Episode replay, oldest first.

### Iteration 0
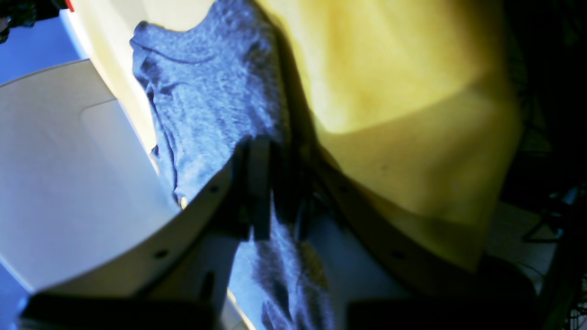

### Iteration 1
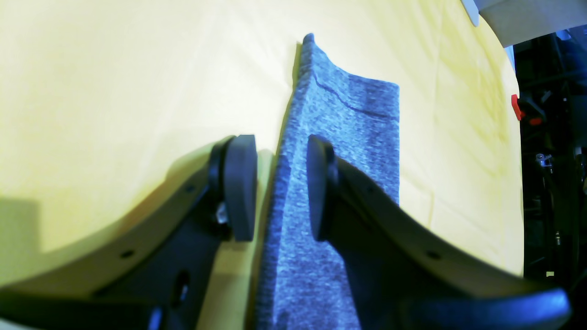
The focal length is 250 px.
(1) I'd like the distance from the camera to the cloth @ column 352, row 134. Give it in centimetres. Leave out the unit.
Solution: 17.2
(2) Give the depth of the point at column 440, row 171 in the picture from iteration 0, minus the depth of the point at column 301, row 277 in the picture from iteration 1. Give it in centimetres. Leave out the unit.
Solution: -4.5
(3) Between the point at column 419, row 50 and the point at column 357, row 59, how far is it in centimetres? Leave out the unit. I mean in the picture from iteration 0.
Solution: 2.0
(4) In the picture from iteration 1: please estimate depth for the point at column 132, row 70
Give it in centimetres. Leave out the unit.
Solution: 9.8
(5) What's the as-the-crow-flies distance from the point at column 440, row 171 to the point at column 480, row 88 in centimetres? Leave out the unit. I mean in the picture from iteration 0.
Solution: 2.8
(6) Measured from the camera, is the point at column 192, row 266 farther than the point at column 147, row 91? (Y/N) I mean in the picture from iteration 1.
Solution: N.
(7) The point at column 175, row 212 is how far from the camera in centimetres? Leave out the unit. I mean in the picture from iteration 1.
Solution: 7.2
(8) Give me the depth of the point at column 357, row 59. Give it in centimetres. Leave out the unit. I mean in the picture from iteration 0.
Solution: 8.8
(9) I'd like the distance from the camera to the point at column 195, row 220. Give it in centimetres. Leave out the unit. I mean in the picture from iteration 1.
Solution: 7.7
